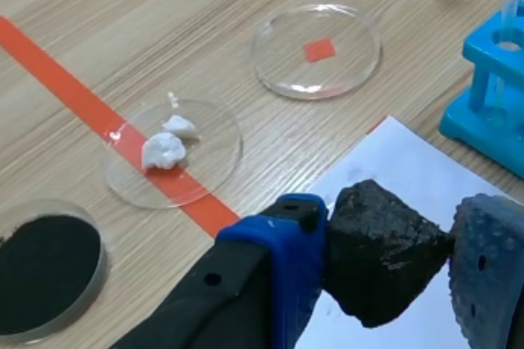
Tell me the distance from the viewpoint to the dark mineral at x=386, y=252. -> Close to 13.5 cm.
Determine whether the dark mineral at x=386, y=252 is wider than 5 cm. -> no
